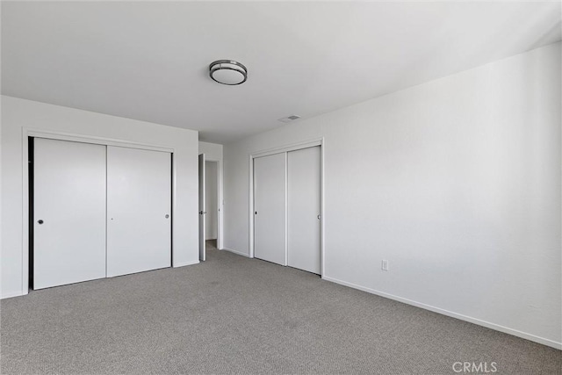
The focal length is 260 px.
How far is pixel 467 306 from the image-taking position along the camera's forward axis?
2.56 metres

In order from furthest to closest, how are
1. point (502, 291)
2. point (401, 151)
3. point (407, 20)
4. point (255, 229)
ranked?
point (255, 229) → point (401, 151) → point (502, 291) → point (407, 20)

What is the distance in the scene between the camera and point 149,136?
14.2 ft

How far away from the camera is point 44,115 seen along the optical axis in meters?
3.43

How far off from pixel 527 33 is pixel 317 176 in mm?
2695

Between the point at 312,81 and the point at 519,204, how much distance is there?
2.23 meters

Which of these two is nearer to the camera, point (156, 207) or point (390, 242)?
point (390, 242)

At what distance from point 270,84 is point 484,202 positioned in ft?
7.96

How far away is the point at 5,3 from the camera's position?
1.68m

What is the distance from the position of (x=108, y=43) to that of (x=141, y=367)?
97.8 inches

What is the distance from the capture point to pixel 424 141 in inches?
114

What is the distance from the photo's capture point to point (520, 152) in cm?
230

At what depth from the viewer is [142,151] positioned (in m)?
4.30

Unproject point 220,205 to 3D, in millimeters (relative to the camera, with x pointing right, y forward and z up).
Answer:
(-1389, 6070, -426)

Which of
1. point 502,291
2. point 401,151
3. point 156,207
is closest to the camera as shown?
point 502,291

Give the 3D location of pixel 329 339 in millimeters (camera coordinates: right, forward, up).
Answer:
(417, 2250, -1300)

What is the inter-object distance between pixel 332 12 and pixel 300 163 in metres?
2.75

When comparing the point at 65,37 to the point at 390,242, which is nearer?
the point at 65,37

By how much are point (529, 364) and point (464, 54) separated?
2507mm

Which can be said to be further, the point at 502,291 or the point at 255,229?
the point at 255,229

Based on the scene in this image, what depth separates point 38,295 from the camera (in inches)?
128

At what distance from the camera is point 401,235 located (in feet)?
10.0

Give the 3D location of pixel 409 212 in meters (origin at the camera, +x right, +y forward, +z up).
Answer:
(1.46, 2.99, -0.28)
